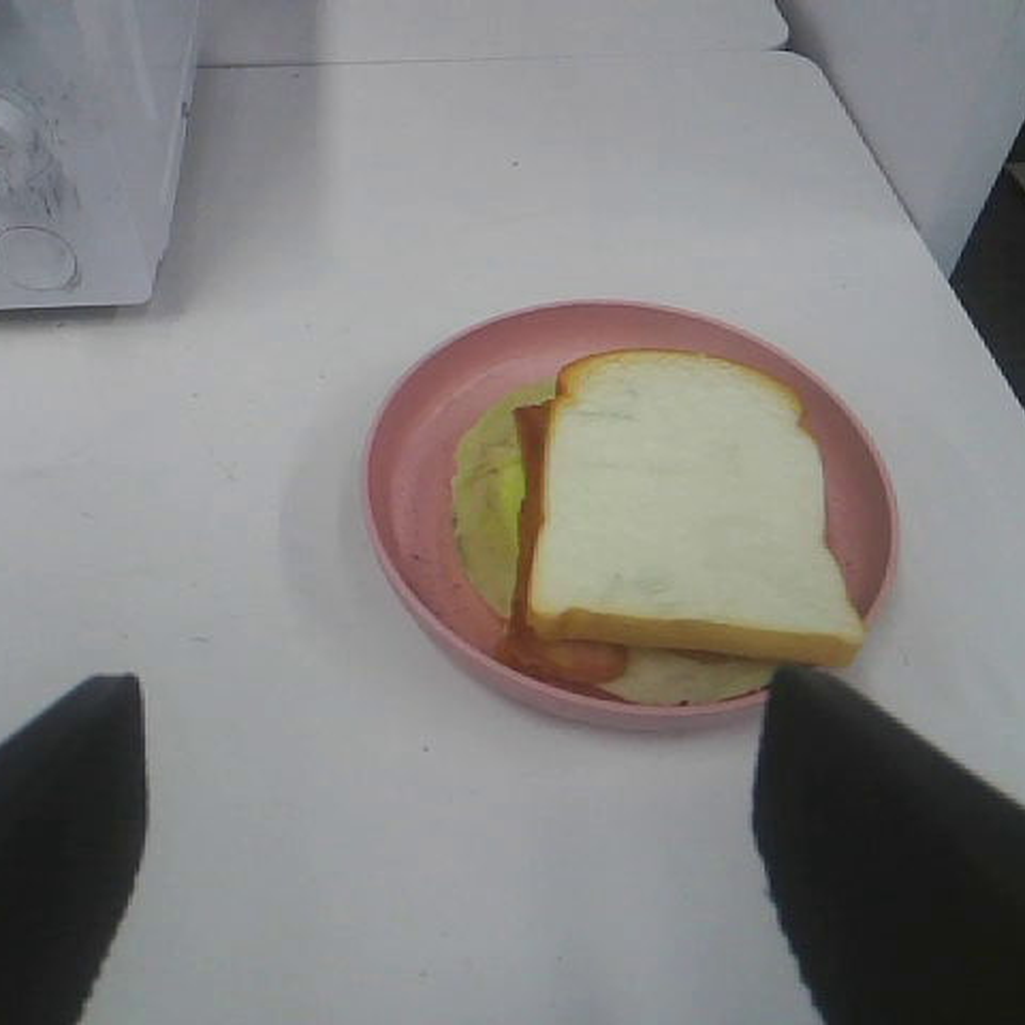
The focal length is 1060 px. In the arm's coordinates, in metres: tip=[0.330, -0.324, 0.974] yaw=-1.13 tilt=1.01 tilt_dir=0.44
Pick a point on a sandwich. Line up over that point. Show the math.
Sandwich: pixel (677, 515)
Going straight down, the gripper lands: below the picture
Offset right in the picture ≈ 0.088 m
Offset up in the picture ≈ 0.168 m
Picture right, in the arm's axes = (cos(yaw), sin(yaw)) = (cos(-1.13), sin(-1.13)) = (0.427, -0.904)
Picture up, in the arm's axes = (-sin(yaw), cos(yaw)) = (0.904, 0.427)
Move = offset right × picture right + offset up × picture up = 0.088 × (0.427, -0.904) + 0.168 × (0.904, 0.427) = (0.189, -0.008) m
New position = tip + move = (0.330, -0.324) + (0.189, -0.008) = (0.519, -0.332) m
Length of the move = √(0.189² + (-0.008)²) = 0.189 m
Lined up already (within 0.02 m)? 0.189 ≥ 0.02, so no
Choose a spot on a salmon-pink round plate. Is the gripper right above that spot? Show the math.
Salmon-pink round plate: pixel (413, 458)
Going straight down, the gripper lands: below the picture
Offset right in the picture ≈ -0.007 m
Offset up in the picture ≈ 0.229 m
Picture right, in the arm's axes = (cos(yaw), sin(yaw)) = (cos(-1.13), sin(-1.13)) = (0.427, -0.904)
Picture up, in the arm's axes = (-sin(yaw), cos(yaw)) = (0.904, 0.427)
Move = offset right × picture right + offset up × picture up = -0.007 × (0.427, -0.904) + 0.229 × (0.904, 0.427) = (0.204, 0.104) m
New position = tip + move = (0.330, -0.324) + (0.204, 0.104) = (0.534, -0.220) m
Length of the move = √(0.204² + 0.104²) = 0.229 m
Lined up (within 0.02 m)? 0.229 ≥ 0.02, so no
